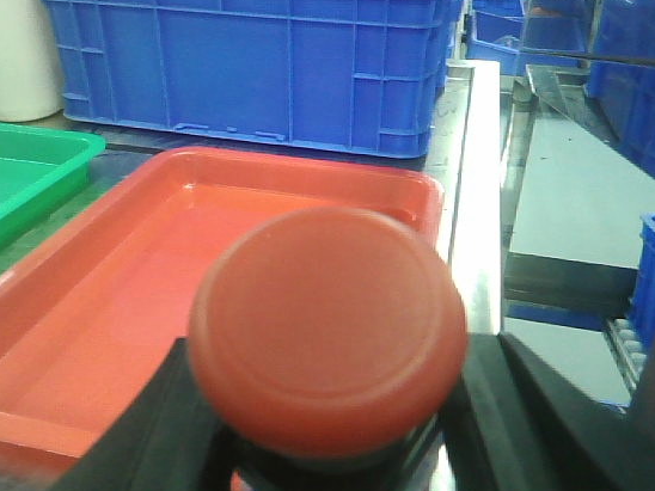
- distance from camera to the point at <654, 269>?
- 82.7 cm.
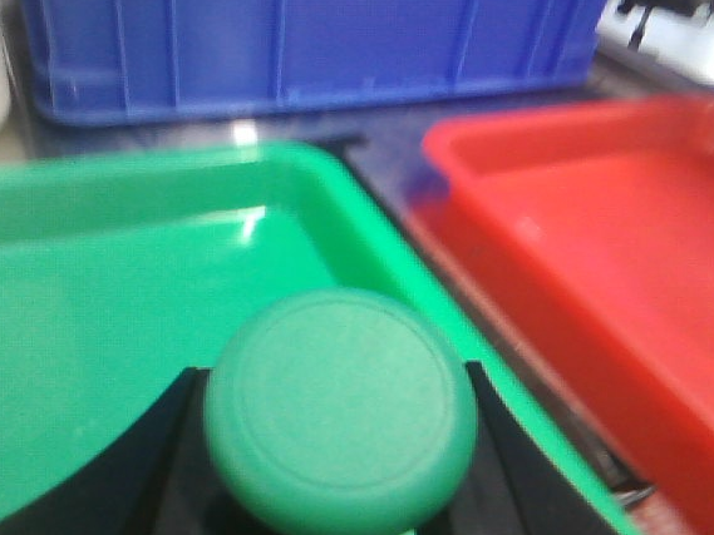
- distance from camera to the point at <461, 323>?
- 22.6 cm.
